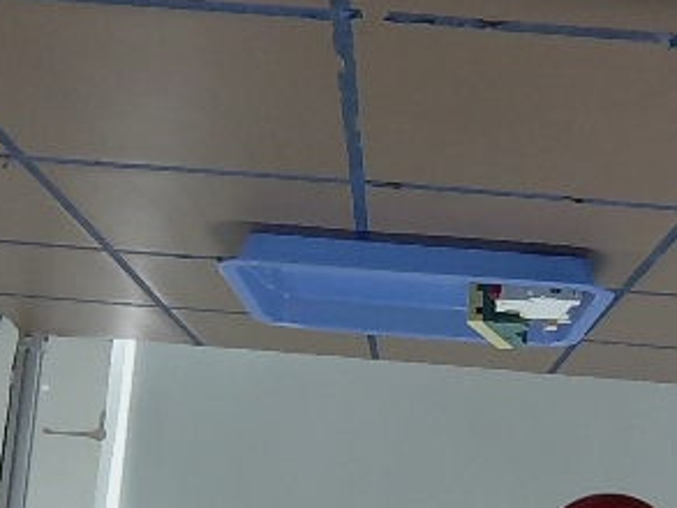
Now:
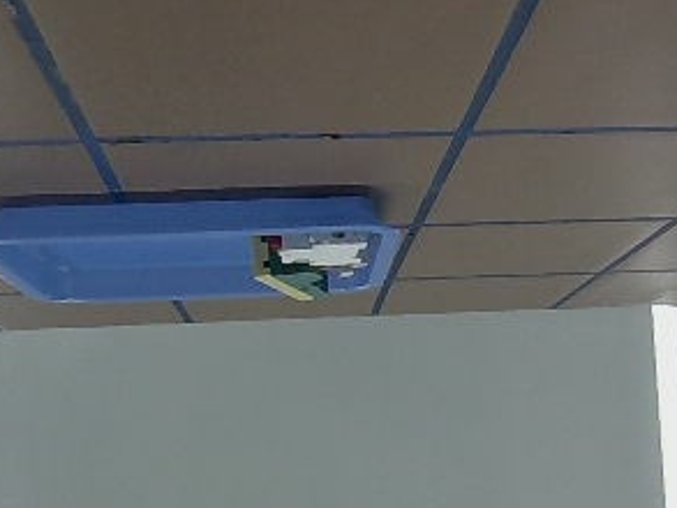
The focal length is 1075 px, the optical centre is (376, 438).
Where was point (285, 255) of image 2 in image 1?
[500, 303]
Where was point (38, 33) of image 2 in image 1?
[354, 86]
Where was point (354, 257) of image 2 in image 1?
[563, 313]
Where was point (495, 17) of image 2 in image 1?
out of view
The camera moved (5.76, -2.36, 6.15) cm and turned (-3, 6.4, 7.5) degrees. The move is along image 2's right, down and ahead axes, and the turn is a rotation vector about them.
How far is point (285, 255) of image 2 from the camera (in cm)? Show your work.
Same point in image 1: (500, 303)
Lens distortion: small
Without the rotation = (500, 303) rotated by (3, -6.4, -7.5) degrees = (358, 239)
Shift in x = 358 - 285 = 73 px
Pixels from centre = 358 - 376 = -18 px
Depth = (focal length * move right - pixels from centre * move ahead) / shift = (1075 * 5.76 - (-18) * 6.15) / 73 = (6192 - (-110.7)) / 73 = 6302.7 / 73 = 86.3 cm
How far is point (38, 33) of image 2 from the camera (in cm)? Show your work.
Same point in image 1: (354, 86)
Lens distortion: small
Without the rotation = (354, 86) rotated by (3, -6.4, -7.5) degrees = (181, 32)
Shift in x = 181 - 38 = 143 px
Pixels from centre = 181 - 376 = -195 px
Depth = (focal length * move right - pixels from centre * move ahead) / shift = (1075 * 5.76 - (-195) * 6.15) / 143 = (6192 - (-1199.25)) / 143 = 7391.25 / 143 = 51.7 cm
